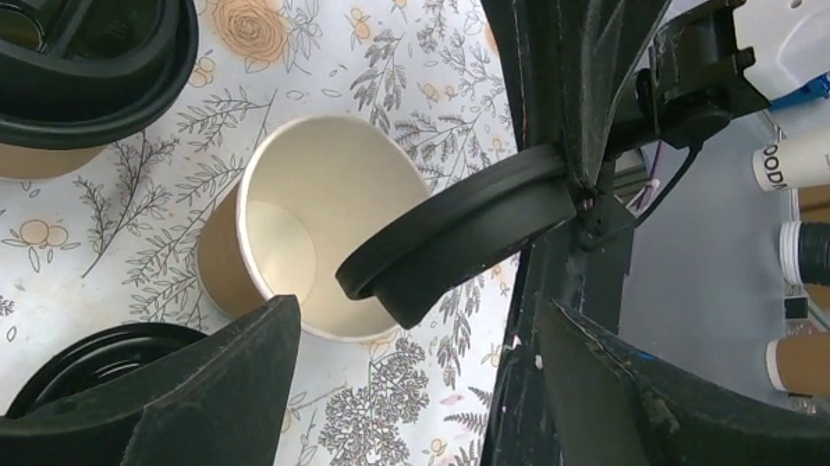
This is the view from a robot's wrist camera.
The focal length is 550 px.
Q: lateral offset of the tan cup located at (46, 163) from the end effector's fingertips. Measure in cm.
left 13.3 centimeters
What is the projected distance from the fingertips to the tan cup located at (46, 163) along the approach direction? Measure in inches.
2.5 inches
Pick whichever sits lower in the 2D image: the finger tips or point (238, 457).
point (238, 457)
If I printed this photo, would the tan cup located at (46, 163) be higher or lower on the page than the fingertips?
higher
